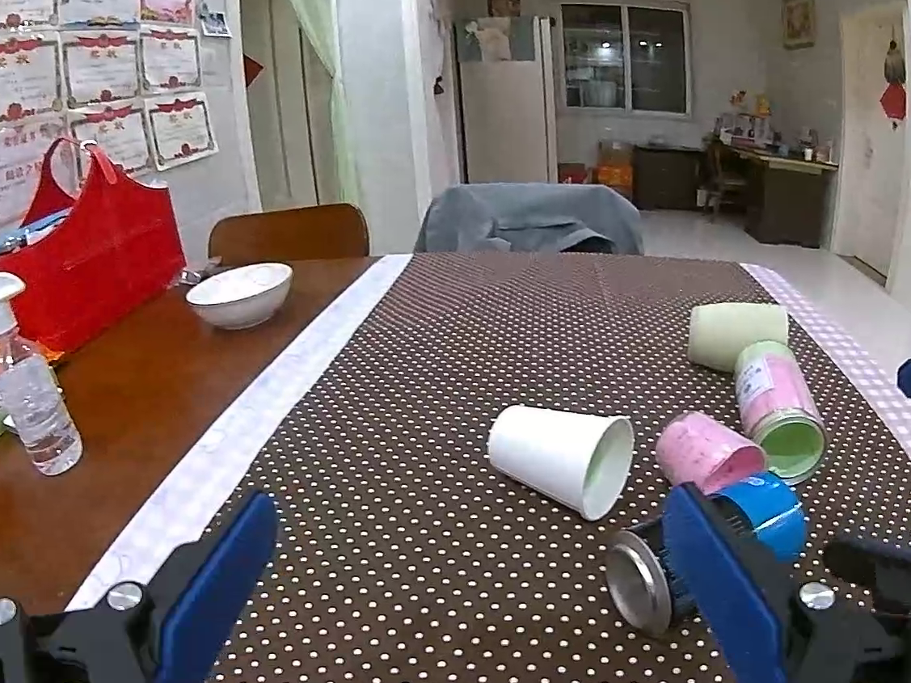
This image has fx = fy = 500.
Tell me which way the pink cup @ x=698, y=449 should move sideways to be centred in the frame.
Left
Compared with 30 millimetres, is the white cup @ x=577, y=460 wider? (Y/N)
Y
